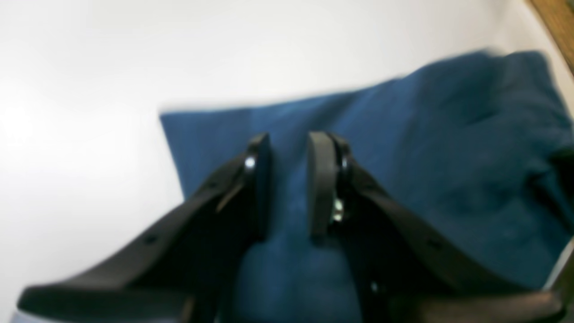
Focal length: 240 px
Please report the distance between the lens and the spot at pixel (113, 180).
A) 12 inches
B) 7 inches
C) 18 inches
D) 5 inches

D)

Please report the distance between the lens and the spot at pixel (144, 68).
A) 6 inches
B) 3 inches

A)

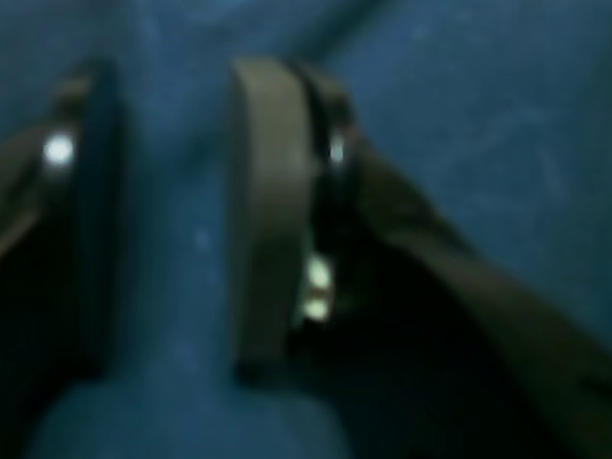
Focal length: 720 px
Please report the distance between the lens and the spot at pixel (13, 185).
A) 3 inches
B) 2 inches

A)

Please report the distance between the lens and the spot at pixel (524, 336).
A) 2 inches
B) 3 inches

B)

